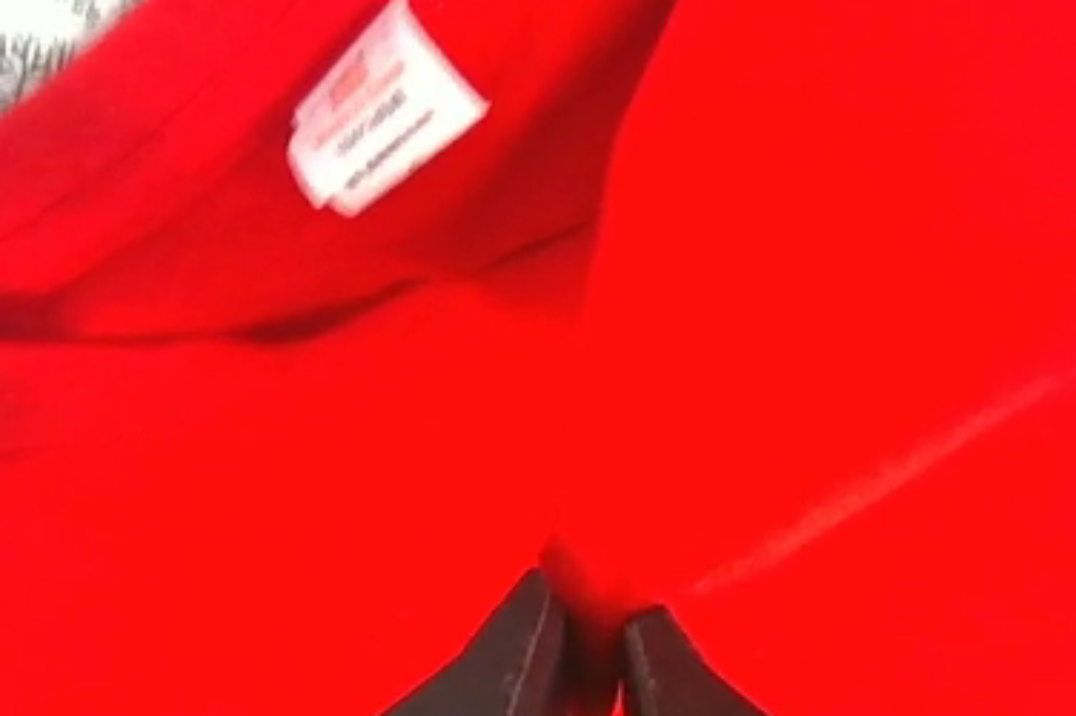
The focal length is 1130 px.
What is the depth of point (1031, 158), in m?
0.222
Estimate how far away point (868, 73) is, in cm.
19.8
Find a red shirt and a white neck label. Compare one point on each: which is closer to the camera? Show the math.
Red shirt: pixel (934, 193), depth ≈ 21.7 cm
White neck label: pixel (384, 107), depth ≈ 15.5 cm
Depths: 15.5 < 21.7
Closer to the camera: white neck label
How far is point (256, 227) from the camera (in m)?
0.173
